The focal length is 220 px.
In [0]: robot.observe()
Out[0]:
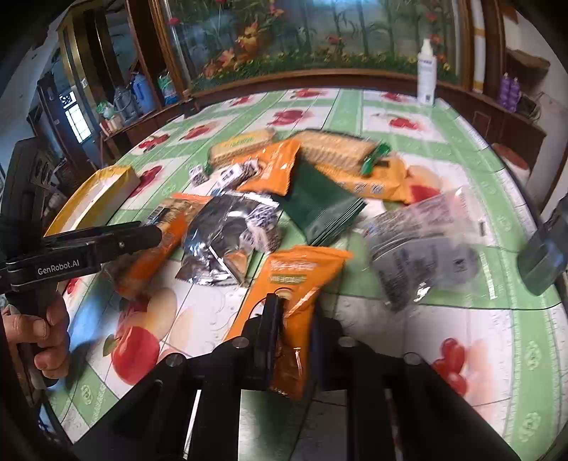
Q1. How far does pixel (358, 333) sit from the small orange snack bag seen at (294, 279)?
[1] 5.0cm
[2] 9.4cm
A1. [1] 5.0cm

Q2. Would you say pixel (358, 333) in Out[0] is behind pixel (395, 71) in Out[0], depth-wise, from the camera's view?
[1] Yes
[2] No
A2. [2] No

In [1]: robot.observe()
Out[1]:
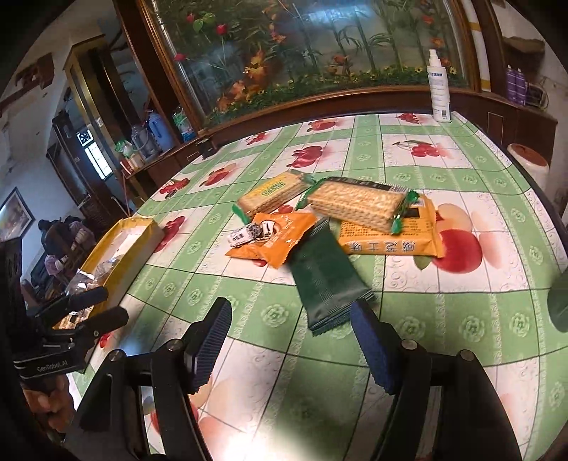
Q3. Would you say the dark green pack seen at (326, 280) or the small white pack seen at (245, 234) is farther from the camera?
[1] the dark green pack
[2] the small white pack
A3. [2] the small white pack

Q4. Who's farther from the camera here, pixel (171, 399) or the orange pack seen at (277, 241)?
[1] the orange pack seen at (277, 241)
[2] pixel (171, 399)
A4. [1] the orange pack seen at (277, 241)

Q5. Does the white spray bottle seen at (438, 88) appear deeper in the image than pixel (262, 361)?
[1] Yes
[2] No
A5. [1] Yes

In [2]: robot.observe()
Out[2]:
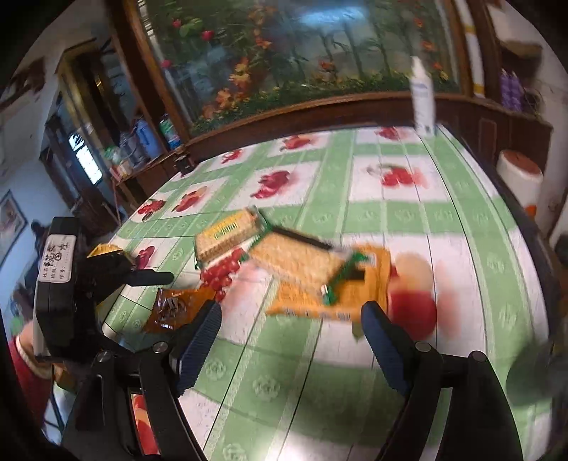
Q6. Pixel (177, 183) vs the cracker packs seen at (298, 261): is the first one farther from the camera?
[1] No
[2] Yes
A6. [2] Yes

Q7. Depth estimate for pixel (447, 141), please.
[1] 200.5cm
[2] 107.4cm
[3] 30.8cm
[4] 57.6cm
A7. [3] 30.8cm

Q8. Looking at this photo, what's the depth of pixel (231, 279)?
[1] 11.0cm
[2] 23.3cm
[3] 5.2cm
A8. [2] 23.3cm

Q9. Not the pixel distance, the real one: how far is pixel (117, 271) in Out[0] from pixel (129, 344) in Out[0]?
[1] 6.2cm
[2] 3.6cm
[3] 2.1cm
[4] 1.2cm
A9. [1] 6.2cm

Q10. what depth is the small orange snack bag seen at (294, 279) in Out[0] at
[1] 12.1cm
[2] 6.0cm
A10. [1] 12.1cm

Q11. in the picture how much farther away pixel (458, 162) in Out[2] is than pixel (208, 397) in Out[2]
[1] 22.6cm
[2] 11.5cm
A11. [2] 11.5cm

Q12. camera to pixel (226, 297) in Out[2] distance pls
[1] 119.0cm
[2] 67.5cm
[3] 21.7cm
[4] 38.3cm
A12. [3] 21.7cm

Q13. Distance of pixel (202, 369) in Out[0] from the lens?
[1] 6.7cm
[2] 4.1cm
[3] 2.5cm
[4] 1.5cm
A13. [1] 6.7cm

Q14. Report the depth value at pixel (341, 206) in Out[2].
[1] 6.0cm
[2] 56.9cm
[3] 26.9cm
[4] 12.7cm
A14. [3] 26.9cm

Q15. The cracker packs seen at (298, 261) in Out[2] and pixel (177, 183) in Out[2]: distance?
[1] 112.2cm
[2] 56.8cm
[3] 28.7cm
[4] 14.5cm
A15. [2] 56.8cm

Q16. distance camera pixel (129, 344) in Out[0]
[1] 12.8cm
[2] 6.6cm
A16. [1] 12.8cm

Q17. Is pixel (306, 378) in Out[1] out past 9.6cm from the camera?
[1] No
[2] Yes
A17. [2] Yes

